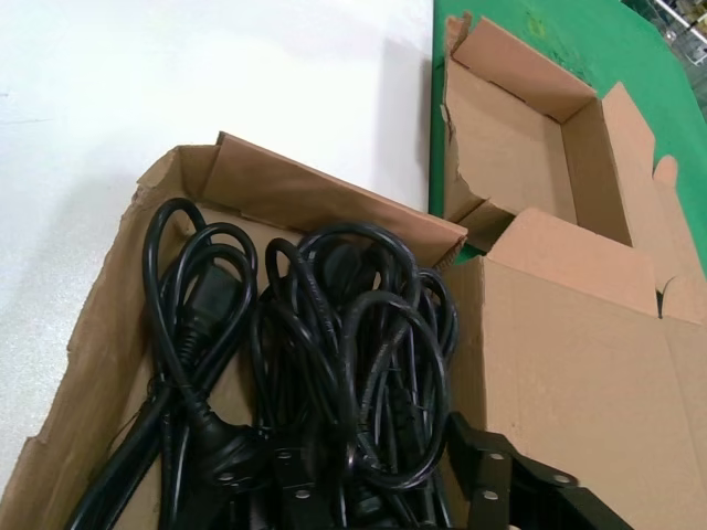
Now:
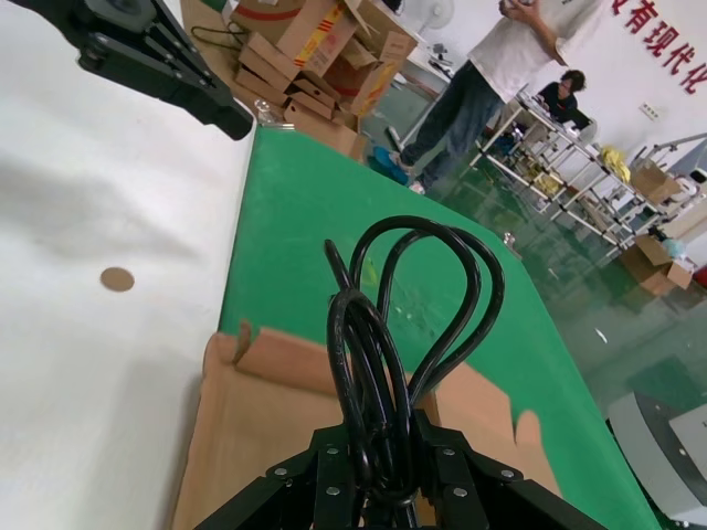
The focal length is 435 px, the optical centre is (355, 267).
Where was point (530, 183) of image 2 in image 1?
[693, 23]
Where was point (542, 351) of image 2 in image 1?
[688, 130]
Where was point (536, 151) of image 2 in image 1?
out of view
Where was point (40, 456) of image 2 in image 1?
[350, 73]
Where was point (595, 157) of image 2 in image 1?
out of view
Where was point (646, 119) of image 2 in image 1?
out of view
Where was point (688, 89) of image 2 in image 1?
out of view
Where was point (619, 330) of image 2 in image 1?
out of view
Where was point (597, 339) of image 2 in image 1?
out of view
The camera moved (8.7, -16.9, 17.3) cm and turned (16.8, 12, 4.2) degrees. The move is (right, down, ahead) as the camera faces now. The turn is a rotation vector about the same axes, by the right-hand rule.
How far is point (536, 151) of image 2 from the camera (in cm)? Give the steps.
In image 1: out of view, so can't triangulate
Depth: about 436.6 cm
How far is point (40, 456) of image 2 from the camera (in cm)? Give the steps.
In image 1: (350, 73)
Lens distortion: small
Corrected for the turn = (350, 73) rotated by (-16.8, -12, -4.2) degrees = (252, 213)
Shift in y = 213 - 456 = -243 px
Pixels from centre = 213 - 267 = -54 px
Depth = (focal length * move down - pixels from centre * move ahead) / shift = (435 * (-16.9) - (-54) * 17.3) / (-243) = (-7351.5 - (-934.2)) / (-243) = -6417.3 / (-243) = 26.4 cm
